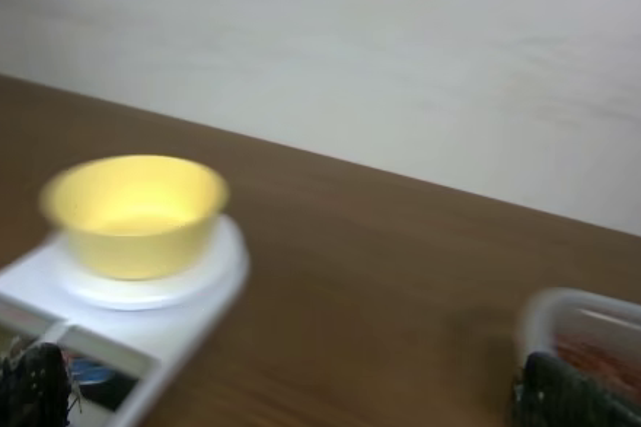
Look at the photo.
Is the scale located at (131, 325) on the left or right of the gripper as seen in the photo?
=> Left.
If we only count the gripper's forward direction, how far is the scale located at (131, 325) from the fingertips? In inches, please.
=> 6.7 inches.
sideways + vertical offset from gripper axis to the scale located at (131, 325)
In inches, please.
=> Left by 4.3 inches, down by 5.1 inches.
